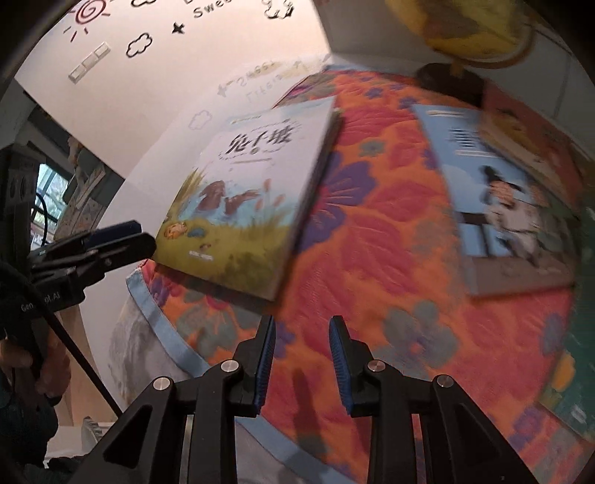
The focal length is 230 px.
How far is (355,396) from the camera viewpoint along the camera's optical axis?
6.6cm

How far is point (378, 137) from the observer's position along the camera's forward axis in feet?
0.64

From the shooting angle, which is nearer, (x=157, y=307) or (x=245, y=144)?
(x=157, y=307)

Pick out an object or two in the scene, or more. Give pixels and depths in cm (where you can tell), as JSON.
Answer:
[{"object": "blue-covered book", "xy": [498, 194]}, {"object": "flowered cloth", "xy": [376, 238], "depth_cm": 16.1}]

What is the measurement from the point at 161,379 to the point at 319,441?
0.12 meters

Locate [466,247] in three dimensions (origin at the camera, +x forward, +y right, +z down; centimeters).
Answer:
(13.3, 11.9, -1.1)

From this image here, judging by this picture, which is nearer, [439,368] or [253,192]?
[439,368]

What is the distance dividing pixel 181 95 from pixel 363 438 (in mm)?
1600

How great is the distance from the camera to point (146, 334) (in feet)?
0.66

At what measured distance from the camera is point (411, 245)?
151 mm

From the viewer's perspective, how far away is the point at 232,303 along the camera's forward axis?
180mm

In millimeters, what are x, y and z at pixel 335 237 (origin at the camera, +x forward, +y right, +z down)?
(171, 27, -20)

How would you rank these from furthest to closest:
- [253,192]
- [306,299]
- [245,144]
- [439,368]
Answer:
1. [245,144]
2. [253,192]
3. [306,299]
4. [439,368]

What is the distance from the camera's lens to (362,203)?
175mm

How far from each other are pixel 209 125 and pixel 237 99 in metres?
0.09

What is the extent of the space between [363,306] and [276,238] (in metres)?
0.08

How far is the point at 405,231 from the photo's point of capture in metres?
0.16

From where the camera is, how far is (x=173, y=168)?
1.042 feet
